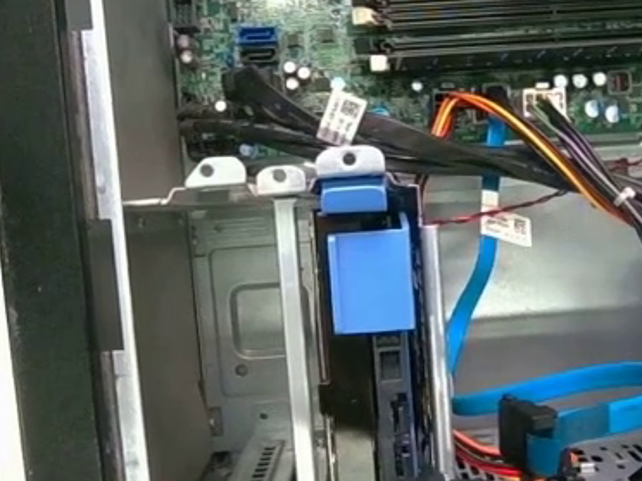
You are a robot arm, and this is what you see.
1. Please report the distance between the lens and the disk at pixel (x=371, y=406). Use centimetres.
18.4
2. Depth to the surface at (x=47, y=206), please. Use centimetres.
16.4
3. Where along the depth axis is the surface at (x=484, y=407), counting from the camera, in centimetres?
22.9
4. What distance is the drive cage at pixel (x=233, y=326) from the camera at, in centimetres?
33.7
